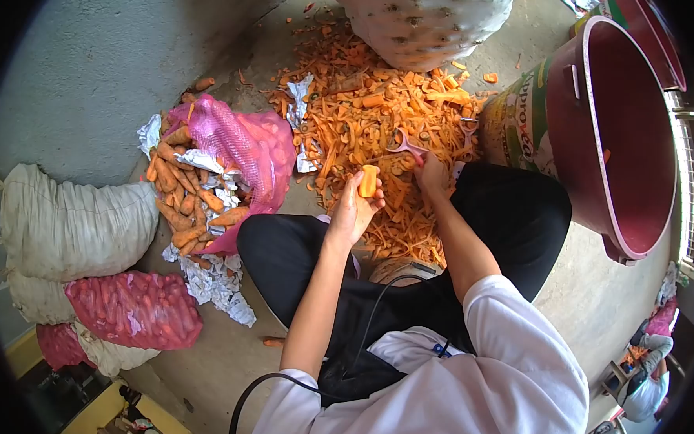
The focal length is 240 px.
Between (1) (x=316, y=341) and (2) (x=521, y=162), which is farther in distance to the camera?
(2) (x=521, y=162)

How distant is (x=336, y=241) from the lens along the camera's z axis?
383mm

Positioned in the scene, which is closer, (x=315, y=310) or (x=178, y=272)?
(x=315, y=310)

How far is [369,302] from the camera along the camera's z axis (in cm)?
40.1

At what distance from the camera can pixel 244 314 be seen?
2.829 feet

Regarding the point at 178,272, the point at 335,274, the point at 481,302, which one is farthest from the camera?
the point at 178,272

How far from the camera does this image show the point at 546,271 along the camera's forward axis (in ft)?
0.891

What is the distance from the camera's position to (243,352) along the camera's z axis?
972mm

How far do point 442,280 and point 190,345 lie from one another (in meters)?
1.109

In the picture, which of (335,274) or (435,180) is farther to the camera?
(435,180)

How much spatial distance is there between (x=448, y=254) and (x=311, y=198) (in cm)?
50.3

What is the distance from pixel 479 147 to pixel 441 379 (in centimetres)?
65.3

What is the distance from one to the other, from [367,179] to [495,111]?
43.3 centimetres

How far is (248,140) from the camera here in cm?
48.4

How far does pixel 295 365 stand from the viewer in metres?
0.303

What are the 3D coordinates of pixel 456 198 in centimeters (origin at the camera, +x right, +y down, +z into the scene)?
(29.4, -4.9, 60.2)

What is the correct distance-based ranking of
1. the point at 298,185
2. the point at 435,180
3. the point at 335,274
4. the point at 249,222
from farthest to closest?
the point at 298,185 → the point at 435,180 → the point at 249,222 → the point at 335,274

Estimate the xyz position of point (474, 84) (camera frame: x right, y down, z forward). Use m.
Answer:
(0.407, -0.422, 0.607)

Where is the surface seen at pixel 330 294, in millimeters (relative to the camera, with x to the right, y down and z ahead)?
(-26, 122, 368)

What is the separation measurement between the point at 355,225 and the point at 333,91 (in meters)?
0.436

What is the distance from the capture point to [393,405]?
215mm

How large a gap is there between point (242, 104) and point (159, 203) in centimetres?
44.8

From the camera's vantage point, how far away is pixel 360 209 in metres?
0.417
